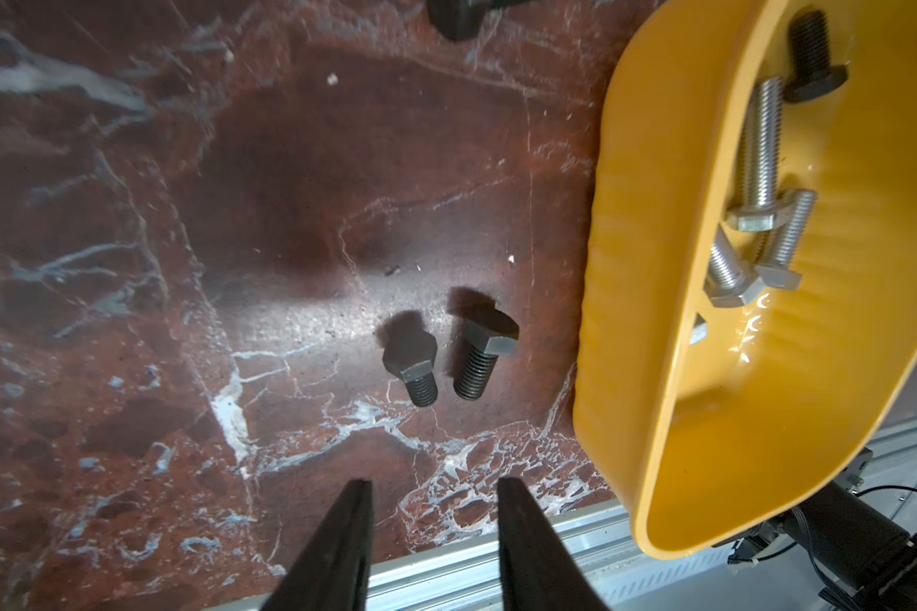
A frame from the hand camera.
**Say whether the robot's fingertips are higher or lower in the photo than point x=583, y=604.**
In the photo, the robot's fingertips appear higher than point x=583, y=604.

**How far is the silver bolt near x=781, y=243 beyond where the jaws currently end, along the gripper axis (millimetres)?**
Roughly 118 millimetres.

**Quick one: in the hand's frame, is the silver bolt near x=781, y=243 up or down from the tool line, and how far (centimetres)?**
It's 3.0 centimetres up.

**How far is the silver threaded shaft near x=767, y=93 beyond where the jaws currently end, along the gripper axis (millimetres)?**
Roughly 114 millimetres.

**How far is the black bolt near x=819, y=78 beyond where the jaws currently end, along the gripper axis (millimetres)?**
Roughly 118 millimetres.

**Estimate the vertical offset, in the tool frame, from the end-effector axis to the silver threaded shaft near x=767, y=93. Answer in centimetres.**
It's 9.6 centimetres up in the gripper's frame.

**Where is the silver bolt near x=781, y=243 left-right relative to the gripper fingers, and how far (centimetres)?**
Should be 18.8 centimetres to the right.

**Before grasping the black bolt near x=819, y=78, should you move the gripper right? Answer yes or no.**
Yes

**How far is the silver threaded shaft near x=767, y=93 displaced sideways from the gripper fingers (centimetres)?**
14.8 centimetres to the right, more or less.

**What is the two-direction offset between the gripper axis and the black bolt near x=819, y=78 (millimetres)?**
Go 173 millimetres to the right and 102 millimetres up.

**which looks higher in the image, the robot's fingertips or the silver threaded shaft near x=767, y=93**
The silver threaded shaft near x=767, y=93 is higher in the image.

